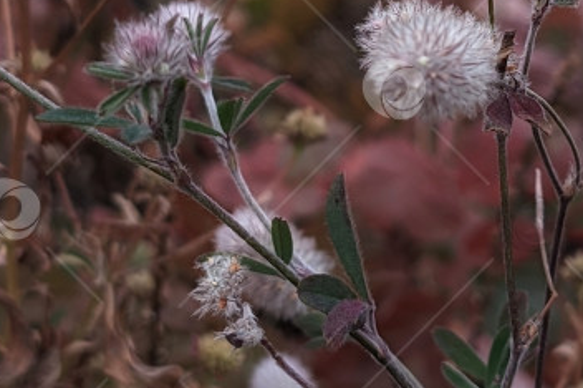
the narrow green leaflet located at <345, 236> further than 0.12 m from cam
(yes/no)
yes
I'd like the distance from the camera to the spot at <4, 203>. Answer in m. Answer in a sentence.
That's 0.271 m.
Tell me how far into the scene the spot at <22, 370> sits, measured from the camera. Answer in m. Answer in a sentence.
It's 0.270 m away.
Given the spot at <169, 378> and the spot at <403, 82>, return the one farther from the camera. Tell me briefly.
Probably the spot at <169, 378>.
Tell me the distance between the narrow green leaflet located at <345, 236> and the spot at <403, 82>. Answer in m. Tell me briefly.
roughly 0.030 m
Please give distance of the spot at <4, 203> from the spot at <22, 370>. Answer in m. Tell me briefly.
Around 0.023 m, point to point.
